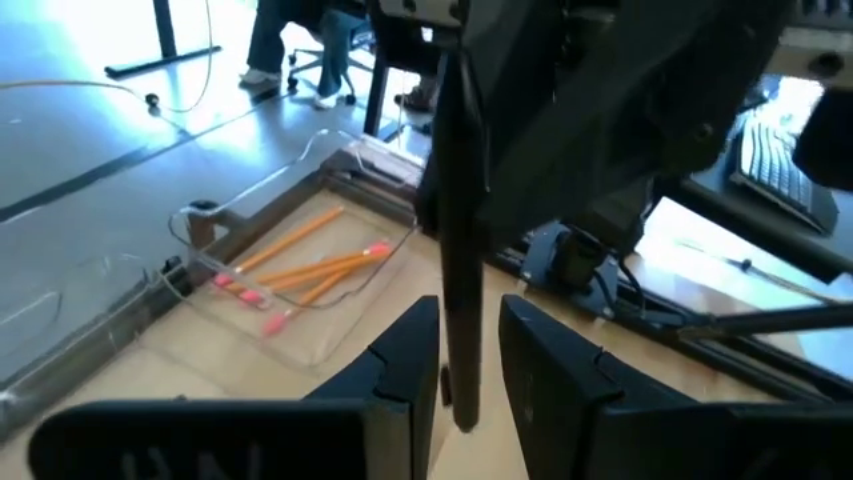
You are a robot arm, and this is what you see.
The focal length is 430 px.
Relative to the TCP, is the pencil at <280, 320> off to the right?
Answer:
no
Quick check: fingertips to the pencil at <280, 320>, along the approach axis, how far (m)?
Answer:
Close to 0.286 m.
